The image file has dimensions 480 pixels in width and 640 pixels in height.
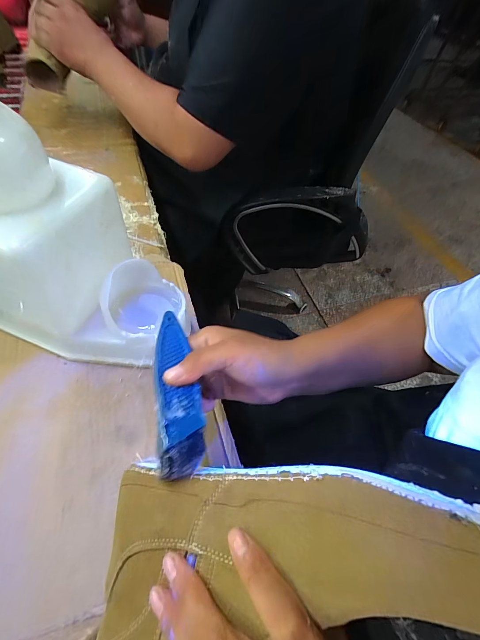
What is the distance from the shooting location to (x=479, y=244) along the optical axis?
1.835 metres

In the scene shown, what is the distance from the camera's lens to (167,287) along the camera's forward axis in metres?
0.361

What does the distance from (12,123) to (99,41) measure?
425mm

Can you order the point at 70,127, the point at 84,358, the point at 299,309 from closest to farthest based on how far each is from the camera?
the point at 84,358 → the point at 70,127 → the point at 299,309

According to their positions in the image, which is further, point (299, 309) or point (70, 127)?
point (299, 309)

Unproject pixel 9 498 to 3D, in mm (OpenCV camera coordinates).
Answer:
(-204, 158, 268)

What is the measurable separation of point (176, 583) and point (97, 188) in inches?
12.18

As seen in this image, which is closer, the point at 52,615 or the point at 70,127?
the point at 52,615

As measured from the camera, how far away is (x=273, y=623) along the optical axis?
13.9cm

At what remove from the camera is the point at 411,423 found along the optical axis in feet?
1.399

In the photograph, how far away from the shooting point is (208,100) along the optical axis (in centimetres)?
48.0

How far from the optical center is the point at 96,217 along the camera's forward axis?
0.279m

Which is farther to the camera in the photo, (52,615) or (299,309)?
(299,309)

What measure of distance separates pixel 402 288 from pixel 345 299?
336 millimetres

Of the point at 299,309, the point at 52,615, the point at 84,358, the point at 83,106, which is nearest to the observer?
the point at 52,615

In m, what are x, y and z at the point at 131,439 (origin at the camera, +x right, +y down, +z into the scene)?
(-0.110, 0.122, 0.309)

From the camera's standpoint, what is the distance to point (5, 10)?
1.066 m

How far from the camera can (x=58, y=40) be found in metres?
0.509

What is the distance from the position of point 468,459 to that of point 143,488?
236 millimetres

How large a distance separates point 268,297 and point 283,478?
47.68 inches

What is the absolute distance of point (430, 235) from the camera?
1854 millimetres

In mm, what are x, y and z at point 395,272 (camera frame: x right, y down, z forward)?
(817, -248, 1595)

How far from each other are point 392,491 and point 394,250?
5.965ft
